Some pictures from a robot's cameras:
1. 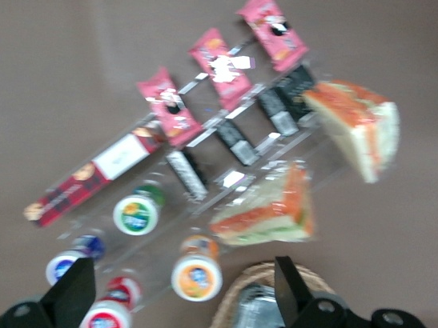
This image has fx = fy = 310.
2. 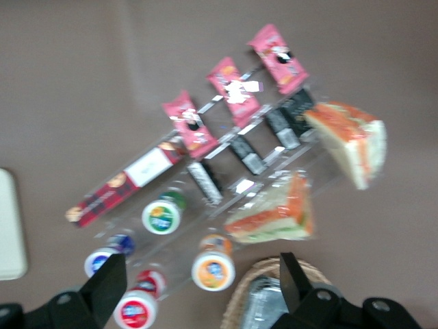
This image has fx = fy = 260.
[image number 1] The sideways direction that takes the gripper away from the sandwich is left.
